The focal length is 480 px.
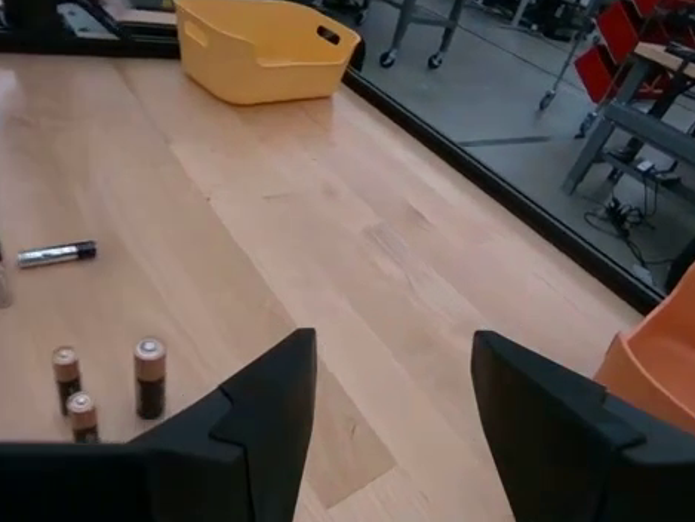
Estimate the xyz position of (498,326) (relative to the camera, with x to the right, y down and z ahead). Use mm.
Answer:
(115, 50, 363)

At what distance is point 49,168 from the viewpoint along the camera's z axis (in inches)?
14.78

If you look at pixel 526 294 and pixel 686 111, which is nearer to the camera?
pixel 526 294

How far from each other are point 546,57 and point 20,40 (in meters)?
5.696

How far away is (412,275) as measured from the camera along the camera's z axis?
0.387 meters

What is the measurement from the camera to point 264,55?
66.4cm

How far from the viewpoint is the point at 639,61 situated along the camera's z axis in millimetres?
2380

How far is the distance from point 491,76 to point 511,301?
4343mm

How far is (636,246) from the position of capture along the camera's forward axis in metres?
2.429

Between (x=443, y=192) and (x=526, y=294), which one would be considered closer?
(x=526, y=294)

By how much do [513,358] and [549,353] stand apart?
11.69 inches

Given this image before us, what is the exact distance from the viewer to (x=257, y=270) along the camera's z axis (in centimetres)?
34.4

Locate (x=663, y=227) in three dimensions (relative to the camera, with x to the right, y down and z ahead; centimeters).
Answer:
(179.9, -19.0, 270.1)

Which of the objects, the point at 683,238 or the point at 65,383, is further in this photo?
the point at 683,238

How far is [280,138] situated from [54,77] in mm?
236

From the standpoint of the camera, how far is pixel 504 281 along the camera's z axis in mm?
412

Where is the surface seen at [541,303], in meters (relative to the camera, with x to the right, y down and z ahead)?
(0.163, 0.035, 0.400)

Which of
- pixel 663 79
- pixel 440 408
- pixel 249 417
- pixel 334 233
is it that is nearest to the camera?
pixel 249 417

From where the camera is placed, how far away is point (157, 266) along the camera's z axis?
1.061 feet

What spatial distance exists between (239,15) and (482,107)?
3.246 m

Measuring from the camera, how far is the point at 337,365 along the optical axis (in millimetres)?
297

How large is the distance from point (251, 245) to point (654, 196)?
326.8 cm

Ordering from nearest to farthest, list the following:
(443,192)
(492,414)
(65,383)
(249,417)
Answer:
(249,417)
(492,414)
(65,383)
(443,192)
